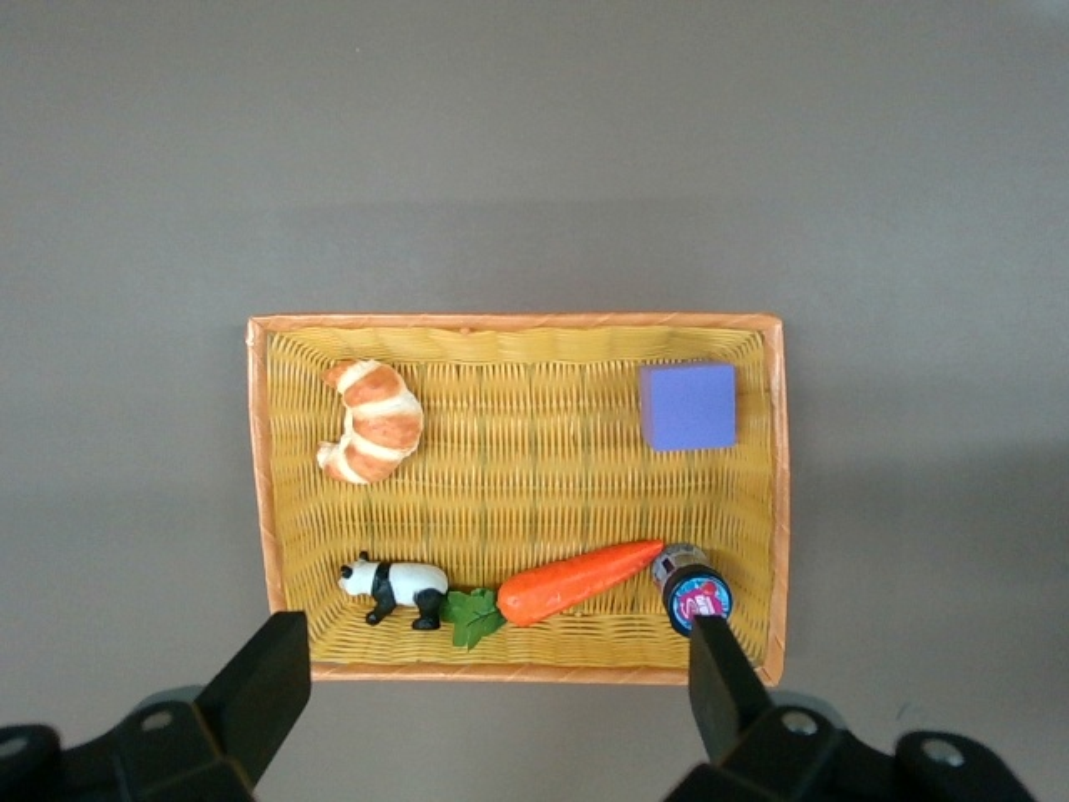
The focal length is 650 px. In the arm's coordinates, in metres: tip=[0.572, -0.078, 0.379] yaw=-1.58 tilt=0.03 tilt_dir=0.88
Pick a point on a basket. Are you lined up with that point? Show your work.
Basket: pixel (531, 468)
Where the gripper would land: (537, 450)
Gap right in the image ≈ -0.005 m
Gap up in the image ≈ -0.015 m
Image right, in the arm's axes = (cos(yaw), sin(yaw)) = (cos(-1.58), sin(-1.58)) = (-0.009, -1.000)
Image up, in the arm's axes = (-sin(yaw), cos(yaw)) = (1.000, -0.009)
Move = gap right × image right + gap up × image up = -0.005 × (-0.009, -1.000) + (-0.015) × (1.000, -0.009) = (-0.015, 0.005) m
Target = tip + move = (0.572, -0.078) + (-0.015, 0.005) = (0.557, -0.073) m
Distance to move = √((-0.015)² + 0.005²) = 0.016 m
Lined up (within 0.02 m)? 0.016 < 0.02, so yes
